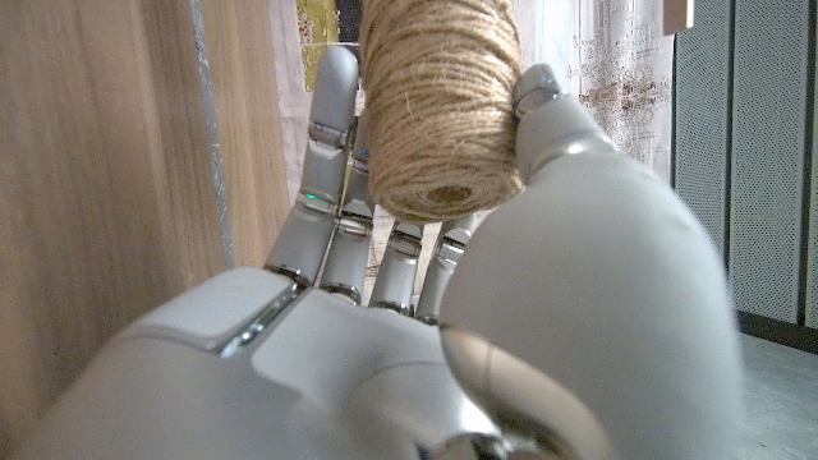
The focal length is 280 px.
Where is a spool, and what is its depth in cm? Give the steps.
Location: (437, 102)
Endpoints: (365, 112), (513, 110)
Size in pixels = sqrt((513 - 365)^2 + (112 - 110)^2) = 148 px
Actual size ≈ 5.1 cm
Distance from the camera = focal length * actual size / size in pixels = 280 * 5.1 / 148 = 9.6 cm
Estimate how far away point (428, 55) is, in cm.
9.1
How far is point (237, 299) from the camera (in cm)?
6.7
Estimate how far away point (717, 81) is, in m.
1.100
